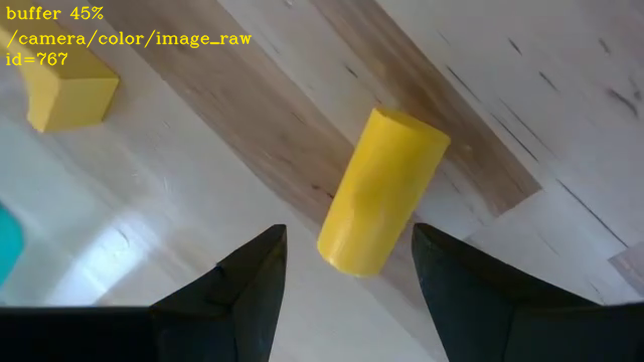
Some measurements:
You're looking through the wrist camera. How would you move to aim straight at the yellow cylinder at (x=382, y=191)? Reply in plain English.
Shift it 1.0 cm right and 1.4 cm up.
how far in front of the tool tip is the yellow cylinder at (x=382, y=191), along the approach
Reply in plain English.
0.9 cm forward.
